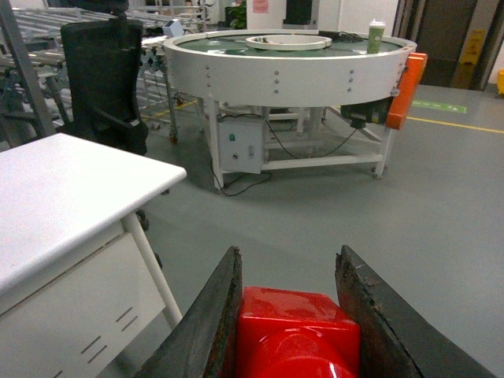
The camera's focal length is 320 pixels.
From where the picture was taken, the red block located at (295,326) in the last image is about 7.5 cm away.
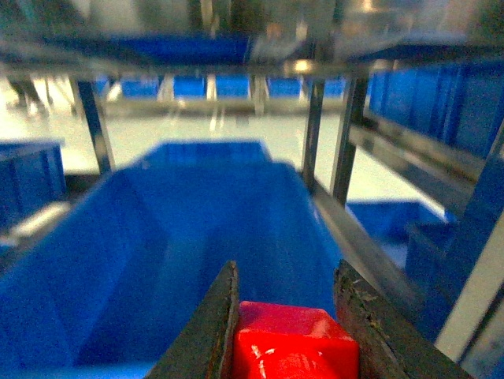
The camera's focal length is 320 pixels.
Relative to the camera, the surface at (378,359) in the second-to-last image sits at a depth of 7.2 cm.
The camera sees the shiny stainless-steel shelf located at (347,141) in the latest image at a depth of 96.5 cm.
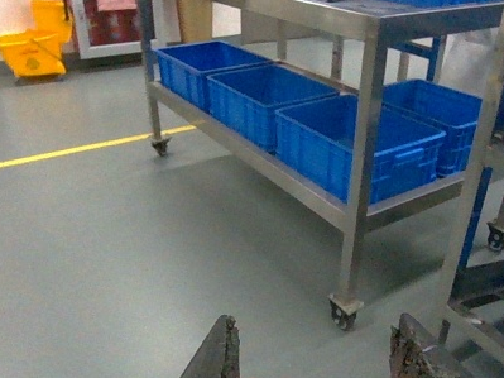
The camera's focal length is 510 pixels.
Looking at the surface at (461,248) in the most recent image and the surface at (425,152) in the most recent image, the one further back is the surface at (425,152) in the most recent image.
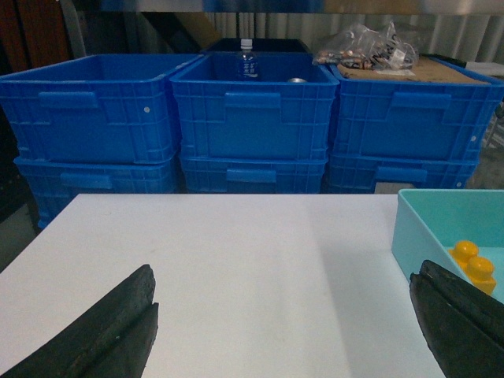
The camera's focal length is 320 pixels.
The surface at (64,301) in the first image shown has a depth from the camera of 66.2 cm.
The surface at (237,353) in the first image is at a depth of 7.5 cm.
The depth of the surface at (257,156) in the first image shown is 189.4 cm.
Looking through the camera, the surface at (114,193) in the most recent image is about 64.5 cm away.
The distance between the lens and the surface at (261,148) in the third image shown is 172.4 cm.
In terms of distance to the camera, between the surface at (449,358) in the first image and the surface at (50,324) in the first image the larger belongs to the surface at (50,324) in the first image.
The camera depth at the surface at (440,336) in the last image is 8.8 cm.
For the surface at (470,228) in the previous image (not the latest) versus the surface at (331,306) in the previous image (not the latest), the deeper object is the surface at (331,306) in the previous image (not the latest).
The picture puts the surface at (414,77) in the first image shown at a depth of 179.7 cm.
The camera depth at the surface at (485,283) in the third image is 129.3 cm.
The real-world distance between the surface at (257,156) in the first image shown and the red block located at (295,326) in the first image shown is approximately 183.9 cm.
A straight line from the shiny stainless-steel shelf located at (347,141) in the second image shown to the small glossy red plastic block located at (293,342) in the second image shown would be 95.3 cm long.
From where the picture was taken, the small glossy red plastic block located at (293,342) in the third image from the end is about 7.3 cm away.
